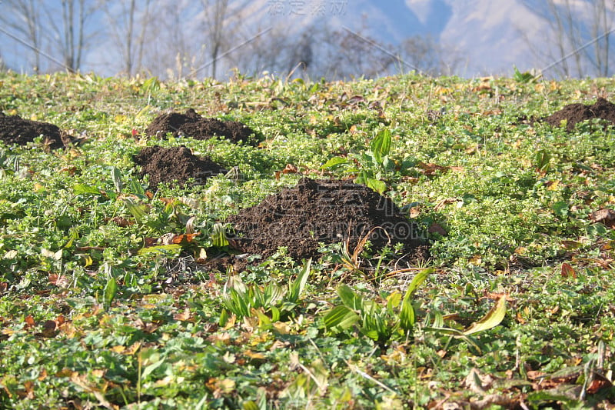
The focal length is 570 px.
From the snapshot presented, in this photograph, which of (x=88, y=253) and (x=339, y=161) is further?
(x=339, y=161)

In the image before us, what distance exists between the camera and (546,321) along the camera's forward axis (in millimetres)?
2977

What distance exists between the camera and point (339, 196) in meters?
4.10

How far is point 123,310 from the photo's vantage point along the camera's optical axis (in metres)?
3.07

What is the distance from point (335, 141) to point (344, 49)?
2070cm

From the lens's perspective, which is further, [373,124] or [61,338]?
[373,124]

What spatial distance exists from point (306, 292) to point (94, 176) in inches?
94.4

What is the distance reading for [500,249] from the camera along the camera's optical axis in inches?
151

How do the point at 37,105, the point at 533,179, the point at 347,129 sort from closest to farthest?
the point at 533,179, the point at 347,129, the point at 37,105

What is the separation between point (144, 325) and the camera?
9.50ft

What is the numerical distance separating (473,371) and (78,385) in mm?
1747

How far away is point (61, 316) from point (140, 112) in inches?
158

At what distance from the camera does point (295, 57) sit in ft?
82.1

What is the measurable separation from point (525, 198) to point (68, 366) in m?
3.57

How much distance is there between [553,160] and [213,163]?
3066mm

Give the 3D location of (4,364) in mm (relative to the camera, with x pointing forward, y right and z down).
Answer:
(2621, -1386, 729)

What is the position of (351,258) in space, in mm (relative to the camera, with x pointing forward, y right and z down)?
(3668, 283, 340)

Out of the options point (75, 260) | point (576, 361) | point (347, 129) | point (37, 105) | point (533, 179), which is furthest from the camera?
point (37, 105)

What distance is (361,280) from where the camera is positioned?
3.55 m

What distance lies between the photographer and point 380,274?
3654mm

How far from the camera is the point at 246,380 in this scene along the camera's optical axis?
251 centimetres

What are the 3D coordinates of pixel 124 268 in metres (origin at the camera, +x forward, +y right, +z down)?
(3.58, -1.14, 0.39)

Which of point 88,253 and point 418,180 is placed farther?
point 418,180
